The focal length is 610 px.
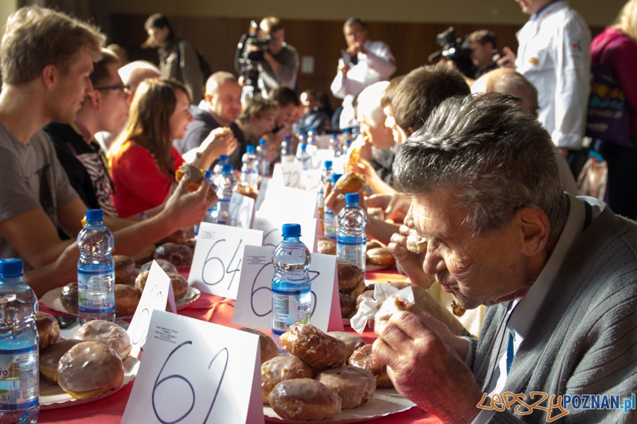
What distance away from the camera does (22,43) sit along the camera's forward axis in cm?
229

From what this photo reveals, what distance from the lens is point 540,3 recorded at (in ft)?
13.3

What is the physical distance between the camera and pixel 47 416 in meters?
1.14

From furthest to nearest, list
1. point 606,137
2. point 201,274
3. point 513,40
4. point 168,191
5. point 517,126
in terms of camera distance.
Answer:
point 513,40 > point 606,137 > point 168,191 > point 201,274 > point 517,126

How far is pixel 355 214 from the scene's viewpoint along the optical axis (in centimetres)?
227

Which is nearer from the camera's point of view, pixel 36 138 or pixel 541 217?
pixel 541 217

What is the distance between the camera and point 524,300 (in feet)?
3.77

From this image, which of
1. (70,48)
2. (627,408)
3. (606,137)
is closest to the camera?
(627,408)

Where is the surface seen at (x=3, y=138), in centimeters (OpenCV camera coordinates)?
(-118, -27, 229)

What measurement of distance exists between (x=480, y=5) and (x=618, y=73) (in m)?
8.45

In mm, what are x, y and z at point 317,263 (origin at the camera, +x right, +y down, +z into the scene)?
(-3, 136, 1607)

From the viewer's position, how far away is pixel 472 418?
39.8 inches

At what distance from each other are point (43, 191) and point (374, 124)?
1959 millimetres

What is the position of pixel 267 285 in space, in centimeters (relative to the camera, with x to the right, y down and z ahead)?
(-14, 20, 166)

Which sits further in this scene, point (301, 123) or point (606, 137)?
point (301, 123)

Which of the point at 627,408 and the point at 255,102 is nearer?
the point at 627,408

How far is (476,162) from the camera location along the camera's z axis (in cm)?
105

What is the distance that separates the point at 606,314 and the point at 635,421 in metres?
0.16

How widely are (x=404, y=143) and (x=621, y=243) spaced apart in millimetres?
421

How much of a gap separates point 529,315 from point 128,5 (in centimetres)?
1275

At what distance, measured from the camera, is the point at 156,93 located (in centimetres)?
361

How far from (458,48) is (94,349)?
15.4 ft

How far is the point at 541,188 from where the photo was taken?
3.54 feet
